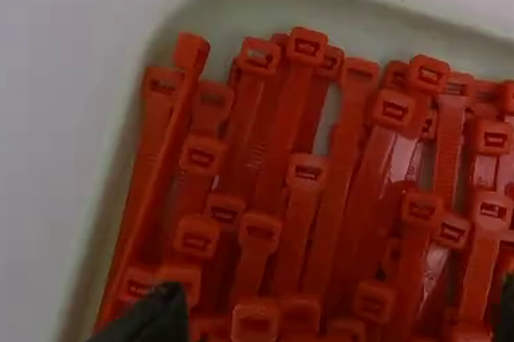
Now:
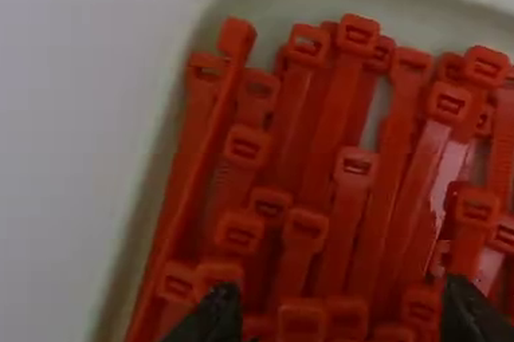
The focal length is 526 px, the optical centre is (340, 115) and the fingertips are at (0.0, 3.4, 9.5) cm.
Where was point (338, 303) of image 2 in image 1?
[292, 301]
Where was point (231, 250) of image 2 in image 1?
[189, 254]
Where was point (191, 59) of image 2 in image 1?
[147, 72]
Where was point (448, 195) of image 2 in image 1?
[396, 195]
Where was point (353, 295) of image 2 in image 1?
[307, 293]
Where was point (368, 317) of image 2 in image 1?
[320, 313]
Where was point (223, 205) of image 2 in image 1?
[181, 212]
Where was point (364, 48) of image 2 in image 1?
[313, 59]
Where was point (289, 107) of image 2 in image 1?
[242, 117]
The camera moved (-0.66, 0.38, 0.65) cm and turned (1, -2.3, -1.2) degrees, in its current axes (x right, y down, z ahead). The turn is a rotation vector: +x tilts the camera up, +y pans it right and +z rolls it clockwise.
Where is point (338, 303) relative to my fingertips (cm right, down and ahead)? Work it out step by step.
Match in image 1: (292, 301)
Lens distortion: small
With the camera's turn undone = (292, 301) rotated by (-1, 2.3, 1.2) degrees = (309, 310)
Parallax in x = 309 - 338 = -29 px
Pixels from centre = 309 - 340 = -31 px
Depth = (focal length * move right - pixels from centre * move ahead) / parallax = (526 * (-0.66) - (-31) * 0.65) / (-29) = (-347.16 - (-20.15)) / (-29) = -327.01 / (-29) = 11.3 cm
Right of the camera = (x - centre x) * depth / focal length = (338 - 340) * 11.3 / 526 = 0.0 cm
Down from the camera = (y - centre y) * depth / focal length = (303 - 115) * 11.3 / 526 = 4.0 cm
Offset = (right, down, depth) - fingertips = (0.0, 4.0, 11.3) - (0.0, 3.4, 9.5) = (0.0, 0.6, 1.8) cm
Would the fingertips close on that exact spot? maybe
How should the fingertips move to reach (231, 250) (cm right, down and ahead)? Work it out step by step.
Match in image 1: (189, 254)
Lens distortion: small
With the camera's turn undone = (189, 254) rotated by (-1, 2.3, 1.2) degrees = (208, 259)
Parallax in x = 208 - 231 = -23 px
Pixels from centre = 208 - 340 = -132 px
Depth = (focal length * move right - pixels from centre * move ahead) / parallax = (526 * (-0.66) - (-132) * 0.65) / (-23) = (-347.16 - (-85.8)) / (-23) = -261.36 / (-23) = 11.4 cm
Right of the camera = (x - centre x) * depth / focal length = (231 - 340) * 11.4 / 526 = -2.4 cm
Down from the camera = (y - centre y) * depth / focal length = (250 - 115) * 11.4 / 526 = 2.9 cm
Offset = (right, down, depth) - fingertips = (-2.4, 2.9, 11.4) - (0.0, 3.4, 9.5) = (-2.4, -0.5, 1.9) cm
Would the fingertips close on that exact spot? no
